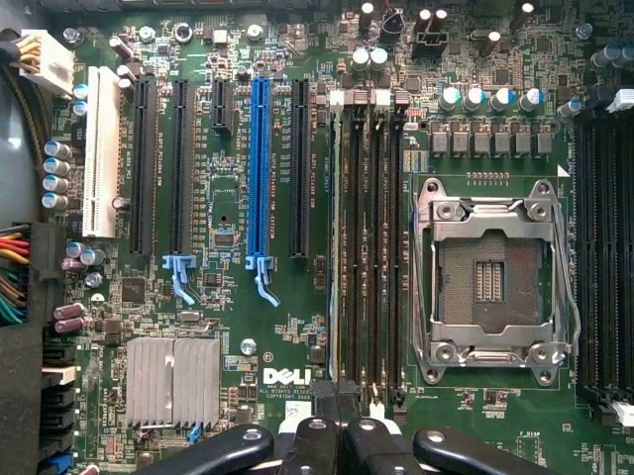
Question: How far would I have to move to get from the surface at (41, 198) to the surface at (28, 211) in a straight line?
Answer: 1.1 centimeters

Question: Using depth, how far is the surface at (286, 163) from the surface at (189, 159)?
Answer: 5.0 centimeters

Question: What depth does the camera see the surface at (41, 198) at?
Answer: 20.7 centimeters

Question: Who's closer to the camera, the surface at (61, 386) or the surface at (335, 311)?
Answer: The surface at (335, 311)

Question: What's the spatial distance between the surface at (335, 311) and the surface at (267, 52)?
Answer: 13.9 centimeters

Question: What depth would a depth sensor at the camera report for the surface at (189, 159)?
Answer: 20.0 centimeters

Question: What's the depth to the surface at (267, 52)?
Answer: 20.5 centimeters

